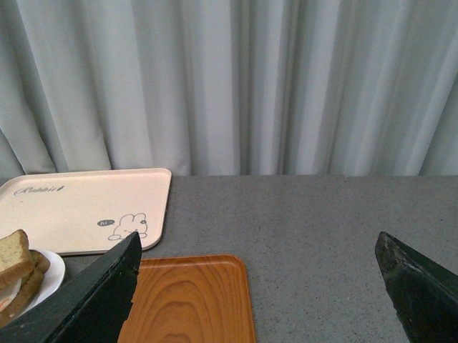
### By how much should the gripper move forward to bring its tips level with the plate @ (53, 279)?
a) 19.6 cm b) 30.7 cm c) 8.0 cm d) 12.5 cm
a)

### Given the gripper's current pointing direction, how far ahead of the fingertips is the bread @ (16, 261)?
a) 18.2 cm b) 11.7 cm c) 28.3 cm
a)

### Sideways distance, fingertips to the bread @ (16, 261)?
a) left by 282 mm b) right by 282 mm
a)

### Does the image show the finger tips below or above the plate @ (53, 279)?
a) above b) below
a)

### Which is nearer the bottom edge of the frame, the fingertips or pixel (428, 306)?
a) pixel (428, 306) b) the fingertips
a)

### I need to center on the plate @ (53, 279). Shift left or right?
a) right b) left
b)

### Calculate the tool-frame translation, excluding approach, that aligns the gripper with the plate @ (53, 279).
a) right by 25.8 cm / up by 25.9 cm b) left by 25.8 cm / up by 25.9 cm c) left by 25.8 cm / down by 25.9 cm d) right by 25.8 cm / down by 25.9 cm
c)

